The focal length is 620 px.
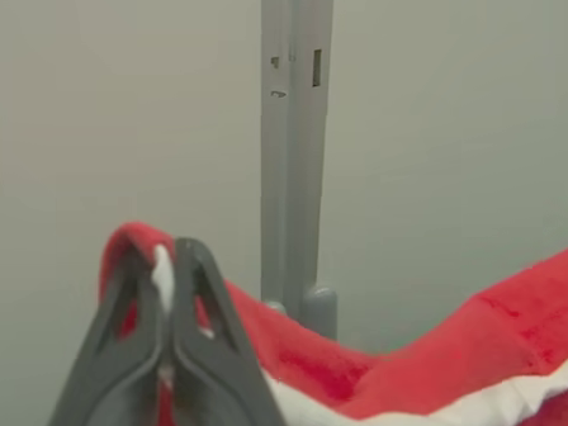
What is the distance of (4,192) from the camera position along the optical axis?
0.471 meters

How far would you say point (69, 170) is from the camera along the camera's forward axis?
0.496 m

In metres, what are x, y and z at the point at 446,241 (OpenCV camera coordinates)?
(0.183, 0.033, 0.775)

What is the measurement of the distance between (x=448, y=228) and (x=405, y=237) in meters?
0.061

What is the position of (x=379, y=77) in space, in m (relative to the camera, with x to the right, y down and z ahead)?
(0.089, -0.130, 0.635)

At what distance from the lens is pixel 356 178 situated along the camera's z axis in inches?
26.24

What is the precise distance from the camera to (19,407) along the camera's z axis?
1.791 ft

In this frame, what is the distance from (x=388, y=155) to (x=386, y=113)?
0.045 metres

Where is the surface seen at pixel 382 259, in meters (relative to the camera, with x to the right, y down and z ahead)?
(0.106, 0.052, 0.730)

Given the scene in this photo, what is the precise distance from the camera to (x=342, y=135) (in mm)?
638

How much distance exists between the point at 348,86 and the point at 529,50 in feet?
0.754

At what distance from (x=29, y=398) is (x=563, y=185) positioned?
26.61 inches

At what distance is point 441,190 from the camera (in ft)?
2.421

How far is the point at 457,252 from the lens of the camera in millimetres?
791

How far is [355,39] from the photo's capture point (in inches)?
23.84

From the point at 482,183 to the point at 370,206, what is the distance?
0.152 m

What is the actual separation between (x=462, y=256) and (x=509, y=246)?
0.075 metres

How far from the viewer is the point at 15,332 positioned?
51.8 centimetres
